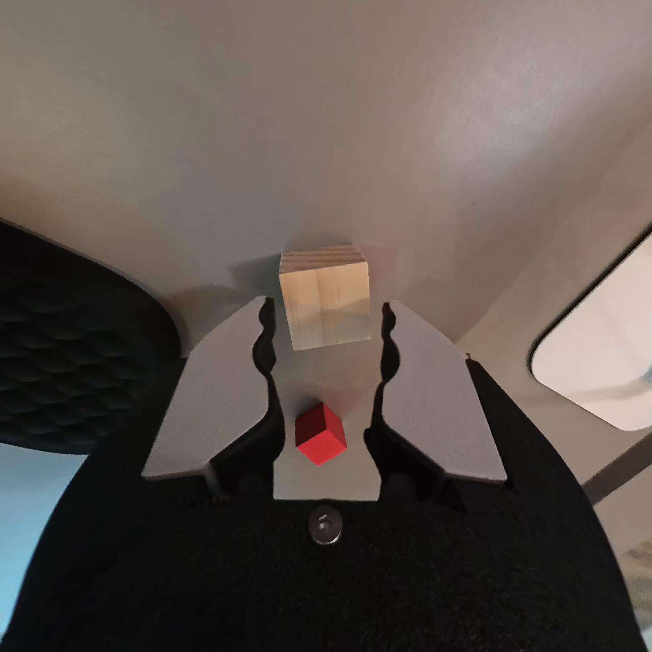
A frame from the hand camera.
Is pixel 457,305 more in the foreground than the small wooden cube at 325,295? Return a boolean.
False
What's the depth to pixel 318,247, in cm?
Approx. 15.7 cm.
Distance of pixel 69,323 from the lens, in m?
Approx. 0.143 m.
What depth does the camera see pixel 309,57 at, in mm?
Approx. 120 mm.
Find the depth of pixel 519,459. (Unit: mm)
Approx. 63 mm.
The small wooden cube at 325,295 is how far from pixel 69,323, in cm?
Approx. 12.5 cm.
